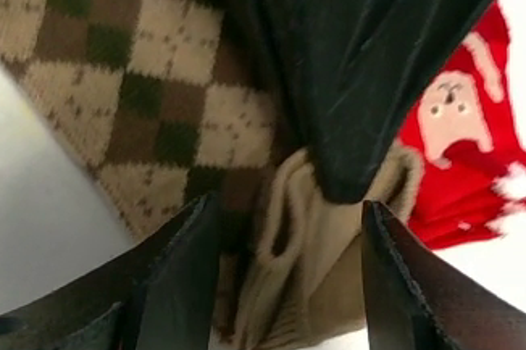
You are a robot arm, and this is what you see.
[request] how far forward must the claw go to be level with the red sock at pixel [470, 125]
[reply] 7.8 cm
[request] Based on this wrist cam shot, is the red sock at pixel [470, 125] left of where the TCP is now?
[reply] no
